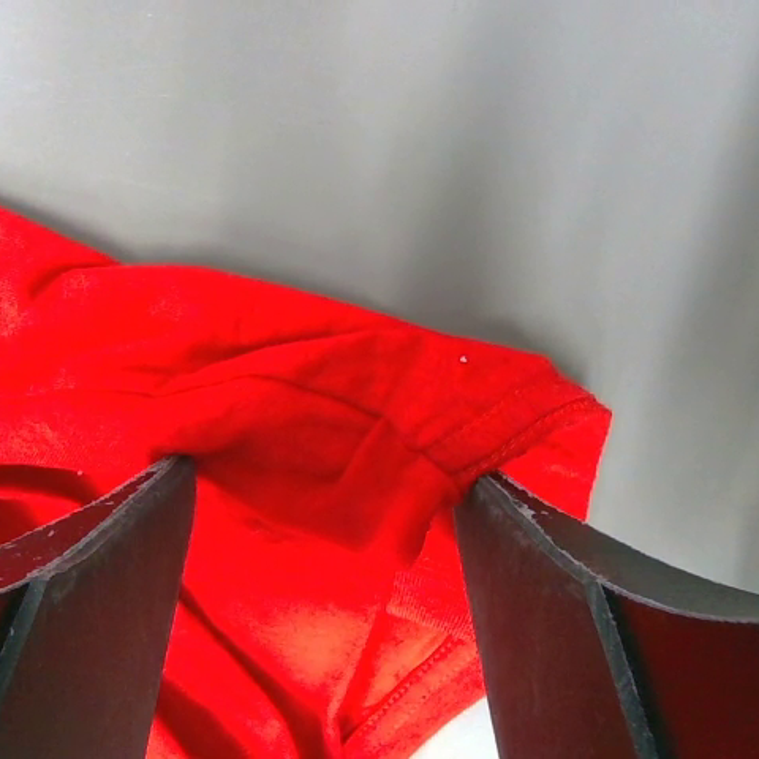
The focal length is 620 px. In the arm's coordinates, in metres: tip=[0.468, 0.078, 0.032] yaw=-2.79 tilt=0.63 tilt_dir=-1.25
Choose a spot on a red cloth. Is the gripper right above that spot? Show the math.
Red cloth: at (15, 370)
Where the gripper would land: (321, 468)
Error right in the picture ~ -0.071 m
Error up in the picture ~ 0.024 m
Picture right, in the arm's axes = (cos(yaw), sin(yaw)) = (cos(-2.79), sin(-2.79)) = (-0.939, -0.344)
Picture up, in the arm's axes = (-sin(yaw), cos(yaw)) = (0.344, -0.939)
Move = error right * picture right + error up * picture up = -0.071 * (-0.939, -0.344) + 0.024 * (0.344, -0.939) = (0.075, 0.002) m
New position = tip + move = (0.468, 0.078) + (0.075, 0.002) = (0.543, 0.080) m
Length of the move = sqrt(0.075**2 + 0.002**2) = 0.075 m
Lined up (within 0.02 m)? 0.075 >= 0.02, so no
